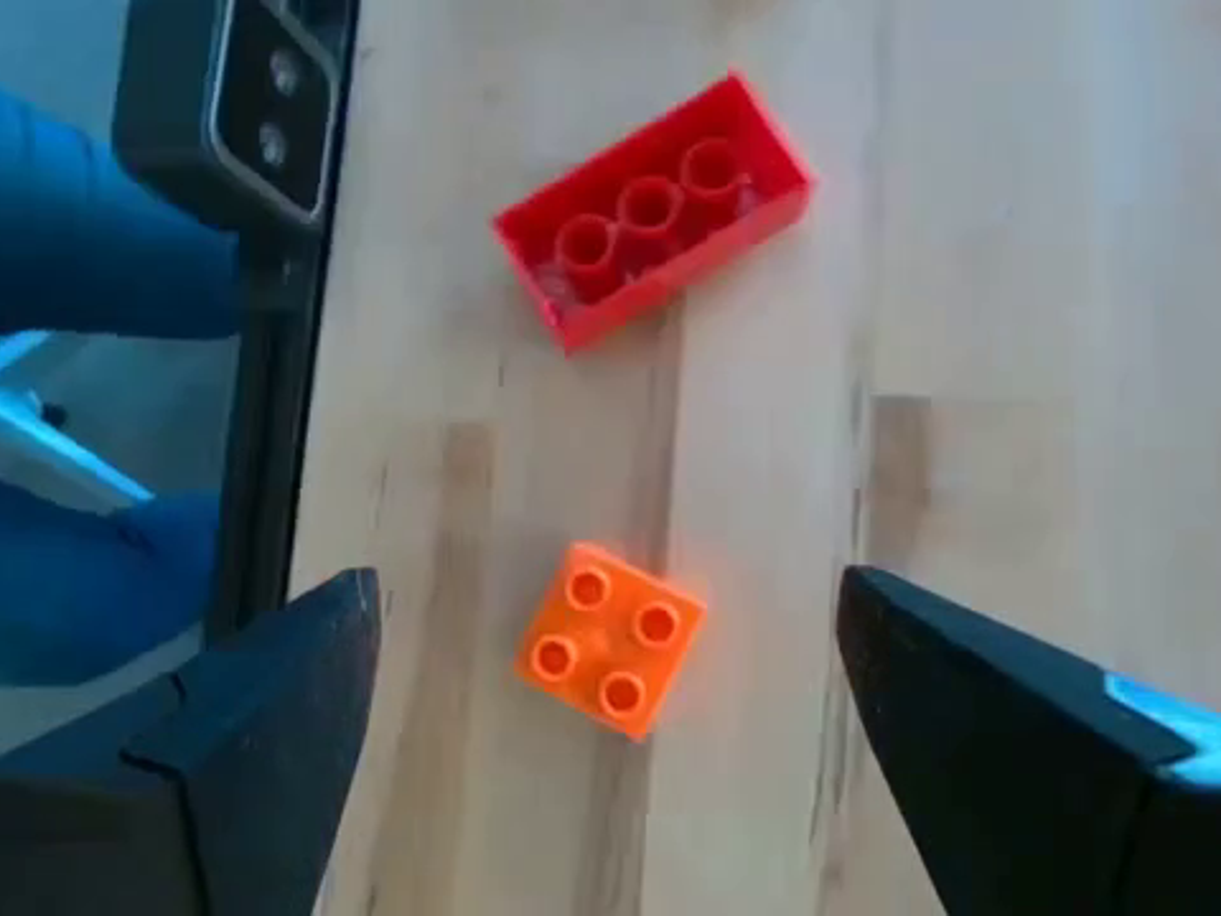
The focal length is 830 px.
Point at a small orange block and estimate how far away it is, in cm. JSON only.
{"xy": [614, 639], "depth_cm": 17.4}
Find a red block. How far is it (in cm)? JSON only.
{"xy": [652, 204], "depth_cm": 18.6}
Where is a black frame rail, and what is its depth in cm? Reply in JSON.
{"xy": [283, 382], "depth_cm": 21.5}
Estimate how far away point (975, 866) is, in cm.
7.9
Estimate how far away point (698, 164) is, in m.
0.183
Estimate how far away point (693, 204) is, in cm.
18.3
